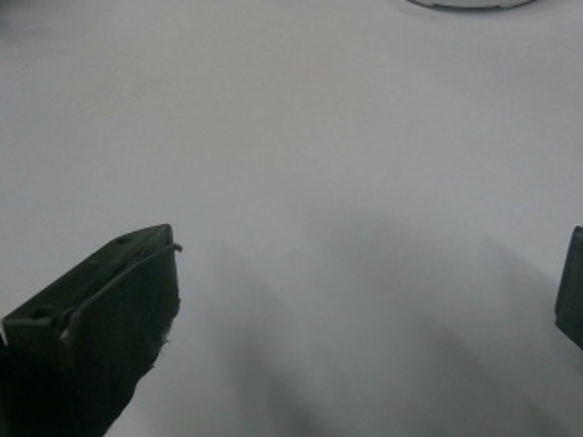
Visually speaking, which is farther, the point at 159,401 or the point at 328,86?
the point at 328,86

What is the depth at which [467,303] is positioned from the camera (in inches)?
4.91

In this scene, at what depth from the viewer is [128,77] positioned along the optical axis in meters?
0.238

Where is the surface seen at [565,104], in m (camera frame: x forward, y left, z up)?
(0.169, -0.125, 0.052)

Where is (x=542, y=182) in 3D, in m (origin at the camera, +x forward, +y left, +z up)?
(0.147, -0.098, 0.014)

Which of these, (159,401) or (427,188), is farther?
(427,188)

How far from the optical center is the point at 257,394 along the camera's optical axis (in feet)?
0.395

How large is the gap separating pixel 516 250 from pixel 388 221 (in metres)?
0.046

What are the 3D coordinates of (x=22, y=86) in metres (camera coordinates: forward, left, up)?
(0.248, 0.159, 0.079)

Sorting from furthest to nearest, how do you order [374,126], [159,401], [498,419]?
[374,126] > [159,401] > [498,419]

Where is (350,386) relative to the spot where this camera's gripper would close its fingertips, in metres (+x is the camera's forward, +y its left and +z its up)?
(0.005, 0.001, -0.044)

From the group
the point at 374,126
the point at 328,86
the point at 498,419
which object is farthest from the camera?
the point at 328,86

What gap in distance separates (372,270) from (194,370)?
0.067 m

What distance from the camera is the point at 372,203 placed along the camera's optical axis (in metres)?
0.155

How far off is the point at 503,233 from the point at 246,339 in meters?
0.097

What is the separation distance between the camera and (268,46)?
0.235 metres

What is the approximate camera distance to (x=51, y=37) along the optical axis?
28.1cm

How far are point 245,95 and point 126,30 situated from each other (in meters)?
0.122

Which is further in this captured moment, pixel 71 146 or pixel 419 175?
pixel 71 146

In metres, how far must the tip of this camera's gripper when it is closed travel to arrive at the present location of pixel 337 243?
0.036

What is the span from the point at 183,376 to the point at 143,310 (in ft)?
0.203

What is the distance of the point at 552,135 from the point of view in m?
0.159

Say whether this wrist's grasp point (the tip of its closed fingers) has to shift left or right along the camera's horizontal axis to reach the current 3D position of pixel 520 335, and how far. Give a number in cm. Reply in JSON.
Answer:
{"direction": "right", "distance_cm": 5.2}

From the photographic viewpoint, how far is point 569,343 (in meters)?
0.111

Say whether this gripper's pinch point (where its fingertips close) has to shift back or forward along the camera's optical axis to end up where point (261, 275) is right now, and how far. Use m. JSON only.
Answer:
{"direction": "forward", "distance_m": 0.033}

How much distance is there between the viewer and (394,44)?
21.7cm

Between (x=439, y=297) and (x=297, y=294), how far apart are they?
0.157 ft
